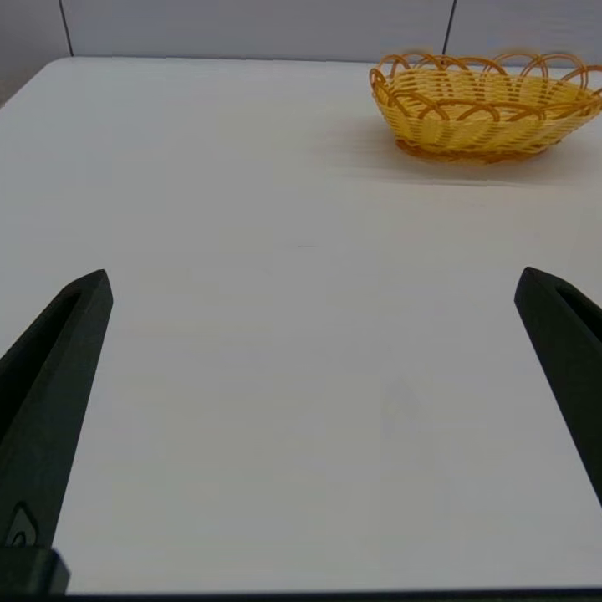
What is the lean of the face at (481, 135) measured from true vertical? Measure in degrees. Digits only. 26
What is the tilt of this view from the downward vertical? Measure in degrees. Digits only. 48
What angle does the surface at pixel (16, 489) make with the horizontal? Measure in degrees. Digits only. 89
